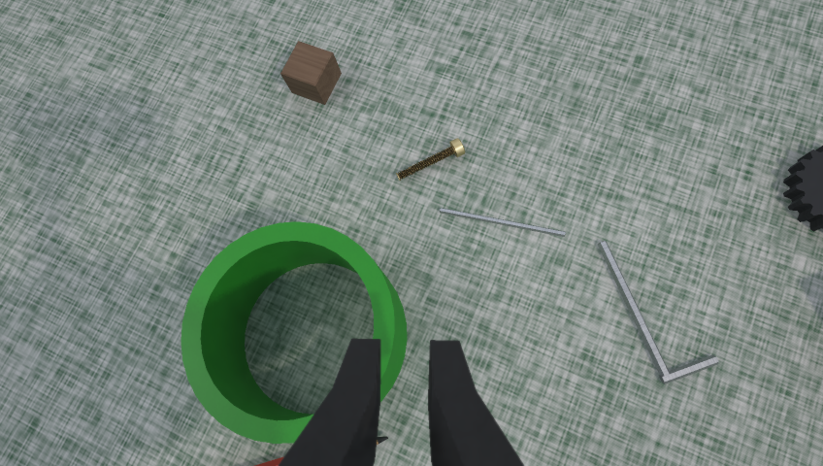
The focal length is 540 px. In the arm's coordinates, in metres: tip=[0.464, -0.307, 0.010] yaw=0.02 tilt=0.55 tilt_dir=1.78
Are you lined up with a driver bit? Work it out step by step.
Driver bit: at (503, 222)
Spot straight below the gripper: (427, 375)
Error right in the image ≈ 0.039 m
Error up in the image ≈ 0.077 m
Image right, in the arm's axes = (cos(yaw), sin(yaw)) = (cos(0.02), sin(0.02)) = (1.000, 0.020)
Image up, in the arm's axes = (-sin(yaw), cos(yaw)) = (-0.020, 1.000)
Move = error right * image right + error up * image up = 0.039 * (1.000, 0.020) + 0.077 * (-0.020, 1.000) = (0.037, 0.078) m
Goal = tip + move = (0.464, -0.307) + (0.037, 0.078) = (0.501, -0.229) m
Distance to move = sqrt(0.037^2 + 0.078^2) = 0.086 m
Lined up (within 0.02 m)? 0.086 >= 0.02, so no
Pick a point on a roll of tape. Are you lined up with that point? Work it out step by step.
Roll of tape: at (232, 309)
Spot straight below the gripper: (427, 375)
Error right in the image ≈ -0.093 m
Error up in the image ≈ 0.029 m
Image right, in the arm's axes = (cos(yaw), sin(yaw)) = (cos(0.02), sin(0.02)) = (1.000, 0.020)
Image up, in the arm's axes = (-sin(yaw), cos(yaw)) = (-0.020, 1.000)
Move = error right * image right + error up * image up = -0.093 * (1.000, 0.020) + 0.029 * (-0.020, 1.000) = (-0.094, 0.027) m
Goal = tip + move = (0.464, -0.307) + (-0.094, 0.027) = (0.370, -0.280) m
Distance to move = sqrt((-0.094)^2 + 0.027^2) = 0.098 m
Lined up (within 0.02 m)? 0.098 >= 0.02, so no
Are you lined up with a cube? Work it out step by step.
Cube: at (312, 72)
Spot straight below the gripper: (427, 375)
Error right in the image ≈ -0.063 m
Error up in the image ≈ 0.157 m
Image right, in the arm's axes = (cos(yaw), sin(yaw)) = (cos(0.02), sin(0.02)) = (1.000, 0.020)
Image up, in the arm's axes = (-sin(yaw), cos(yaw)) = (-0.020, 1.000)
Move = error right * image right + error up * image up = -0.063 * (1.000, 0.020) + 0.157 * (-0.020, 1.000) = (-0.066, 0.156) m
Goal = tip + move = (0.464, -0.307) + (-0.066, 0.156) = (0.398, -0.151) m
Distance to move = sqrt((-0.066)^2 + 0.156^2) = 0.169 m
Lined up (within 0.02 m)? 0.169 >= 0.02, so no
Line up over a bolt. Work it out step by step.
Bolt: at (437, 157)
Spot straight below the gripper: (427, 375)
Error right in the image ≈ 0.004 m
Error up in the image ≈ 0.112 m
Image right, in the arm's axes = (cos(yaw), sin(yaw)) = (cos(0.02), sin(0.02)) = (1.000, 0.020)
Image up, in the arm's axes = (-sin(yaw), cos(yaw)) = (-0.020, 1.000)
Move = error right * image right + error up * image up = 0.004 * (1.000, 0.020) + 0.112 * (-0.020, 1.000) = (0.002, 0.112) m
Goal = tip + move = (0.464, -0.307) + (0.002, 0.112) = (0.466, -0.195) m
Distance to move = sqrt(0.002^2 + 0.112^2) = 0.112 m
Lined up before the move (within 0.02 m)? 0.112 >= 0.02, so no
